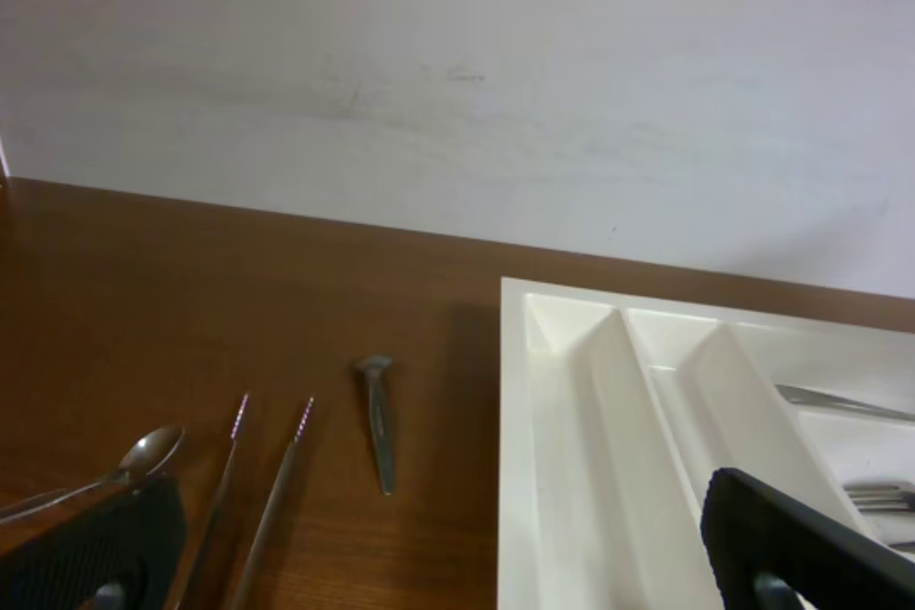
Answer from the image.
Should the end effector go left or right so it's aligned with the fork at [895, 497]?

Confirmed: right.

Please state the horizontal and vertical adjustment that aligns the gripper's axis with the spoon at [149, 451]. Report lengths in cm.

It's 16.6 centimeters left and 13.5 centimeters down in the gripper's frame.

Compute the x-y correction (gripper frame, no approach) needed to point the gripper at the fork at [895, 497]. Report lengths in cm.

To center the fork at [895, 497] on the tool axis, the gripper moves 27.4 centimeters right and 17.9 centimeters down.

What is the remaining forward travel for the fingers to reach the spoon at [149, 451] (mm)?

Close to 167 millimeters.

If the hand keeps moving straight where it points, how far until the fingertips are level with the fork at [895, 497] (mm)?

Around 178 millimeters forward.

